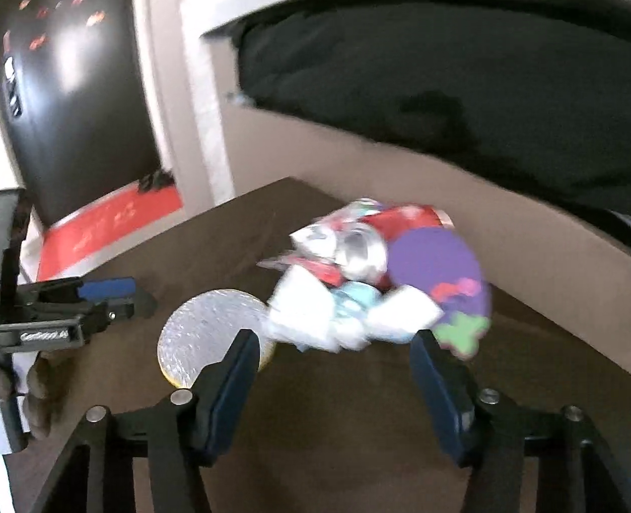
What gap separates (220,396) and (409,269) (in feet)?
0.636

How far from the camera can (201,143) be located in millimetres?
699

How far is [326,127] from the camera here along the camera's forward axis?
39.7 cm

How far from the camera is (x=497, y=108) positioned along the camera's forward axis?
0.618ft

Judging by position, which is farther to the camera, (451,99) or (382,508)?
(451,99)

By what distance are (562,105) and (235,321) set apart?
309 millimetres

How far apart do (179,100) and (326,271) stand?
611 mm

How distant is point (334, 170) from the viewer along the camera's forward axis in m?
0.422

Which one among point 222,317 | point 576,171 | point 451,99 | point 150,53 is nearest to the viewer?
point 576,171

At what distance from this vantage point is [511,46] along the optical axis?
155 millimetres

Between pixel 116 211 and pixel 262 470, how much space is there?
1915 millimetres

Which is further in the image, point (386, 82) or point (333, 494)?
point (386, 82)

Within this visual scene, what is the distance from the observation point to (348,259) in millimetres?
291

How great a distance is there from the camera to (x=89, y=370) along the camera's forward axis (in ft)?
0.751

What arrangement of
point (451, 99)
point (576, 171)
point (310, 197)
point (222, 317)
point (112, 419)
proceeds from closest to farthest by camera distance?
point (112, 419) < point (576, 171) < point (451, 99) < point (222, 317) < point (310, 197)

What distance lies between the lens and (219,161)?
753mm

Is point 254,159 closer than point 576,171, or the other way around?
point 576,171

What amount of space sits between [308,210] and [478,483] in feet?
1.268

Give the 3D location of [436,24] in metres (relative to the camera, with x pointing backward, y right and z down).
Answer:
(-0.192, 0.099, -0.196)

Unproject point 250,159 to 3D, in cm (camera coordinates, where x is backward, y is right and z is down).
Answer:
(-65.0, -14.6, -21.2)

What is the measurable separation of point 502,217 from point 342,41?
0.819ft

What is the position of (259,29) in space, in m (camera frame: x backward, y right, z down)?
(-0.387, -0.094, -0.354)

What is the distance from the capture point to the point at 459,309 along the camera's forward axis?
0.212 meters
